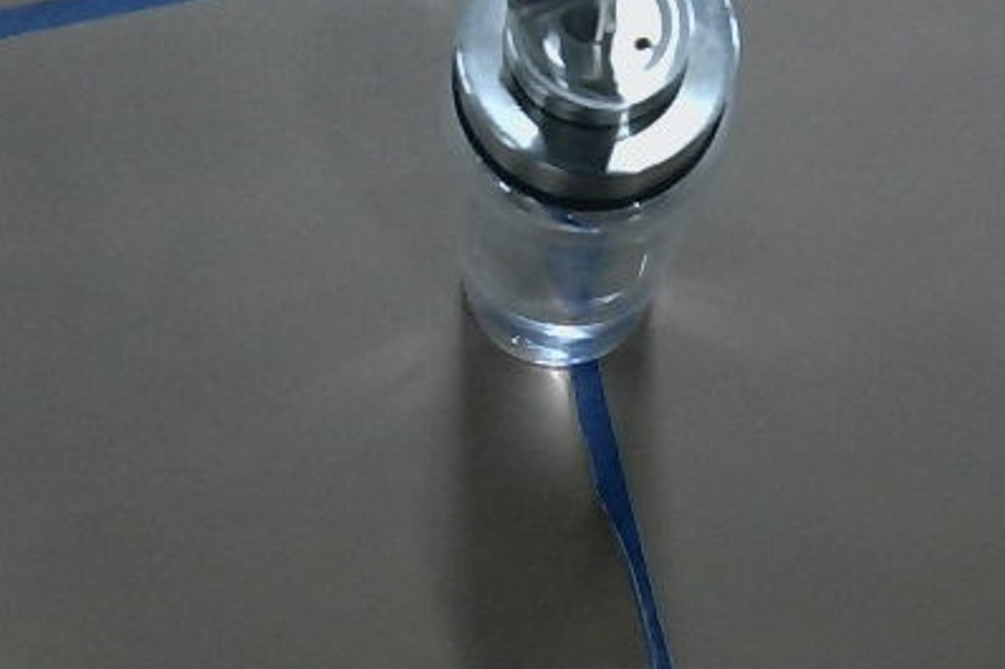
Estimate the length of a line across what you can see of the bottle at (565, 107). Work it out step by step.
True size ≈ 5.2 cm
Edge pixels: (453, 85), (720, 138)
Size in the image = sqrt((720 - 453)^2 + (138 - 85)^2) = 272 px
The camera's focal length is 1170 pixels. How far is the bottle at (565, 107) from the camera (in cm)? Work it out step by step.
Depth = focal length * true size / size in the image = 1170 * 5.2 / 272 = 22.4 cm
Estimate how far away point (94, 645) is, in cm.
34.7
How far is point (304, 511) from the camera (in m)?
0.357
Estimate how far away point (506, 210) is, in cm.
24.0
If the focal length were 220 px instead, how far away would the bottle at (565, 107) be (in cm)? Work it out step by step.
Depth = focal length * true size / size in the image = 220 * 5.2 / 272 = 4.2 cm
